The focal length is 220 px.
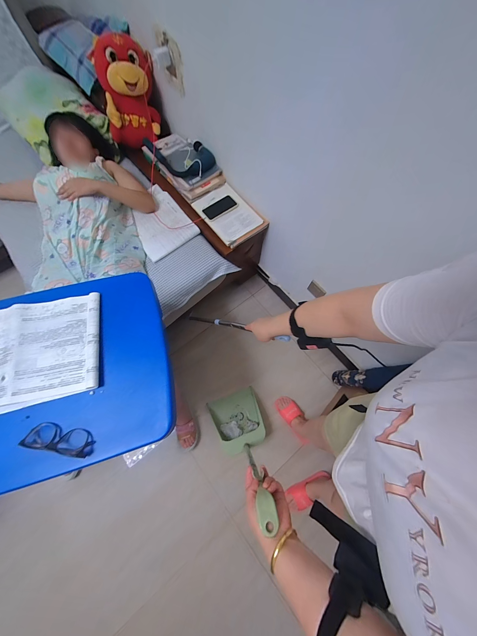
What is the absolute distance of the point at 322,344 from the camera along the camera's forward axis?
1.593ft

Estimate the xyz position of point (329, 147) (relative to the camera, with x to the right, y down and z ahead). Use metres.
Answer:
(0.230, -0.431, 0.563)

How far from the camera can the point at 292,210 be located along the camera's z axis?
0.883 meters

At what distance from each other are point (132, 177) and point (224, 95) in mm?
590

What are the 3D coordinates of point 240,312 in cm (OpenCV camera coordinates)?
(1.1, -3.6, 136.2)

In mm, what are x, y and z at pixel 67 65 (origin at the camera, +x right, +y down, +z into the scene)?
(-1032, -1526, 1344)

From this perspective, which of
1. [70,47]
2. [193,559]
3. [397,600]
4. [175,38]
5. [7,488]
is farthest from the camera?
[70,47]

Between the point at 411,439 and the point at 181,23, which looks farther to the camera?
the point at 181,23

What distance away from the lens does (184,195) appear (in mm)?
1115

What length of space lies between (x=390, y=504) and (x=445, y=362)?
0.159 metres

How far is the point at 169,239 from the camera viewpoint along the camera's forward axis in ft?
3.443

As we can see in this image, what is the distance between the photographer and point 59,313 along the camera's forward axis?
2.026ft

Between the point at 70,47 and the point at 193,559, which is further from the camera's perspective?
the point at 70,47

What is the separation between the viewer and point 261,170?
35.25 inches

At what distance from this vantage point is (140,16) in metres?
0.992

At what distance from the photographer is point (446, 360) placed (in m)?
0.213

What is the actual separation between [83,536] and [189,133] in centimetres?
215.6

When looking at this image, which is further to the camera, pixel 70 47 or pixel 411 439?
pixel 70 47

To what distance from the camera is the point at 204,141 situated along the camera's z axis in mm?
1347

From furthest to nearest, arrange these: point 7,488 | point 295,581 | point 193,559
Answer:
1. point 193,559
2. point 7,488
3. point 295,581

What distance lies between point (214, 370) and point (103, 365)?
0.728 meters

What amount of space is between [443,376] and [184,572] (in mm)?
1496

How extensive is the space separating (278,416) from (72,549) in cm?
106.9
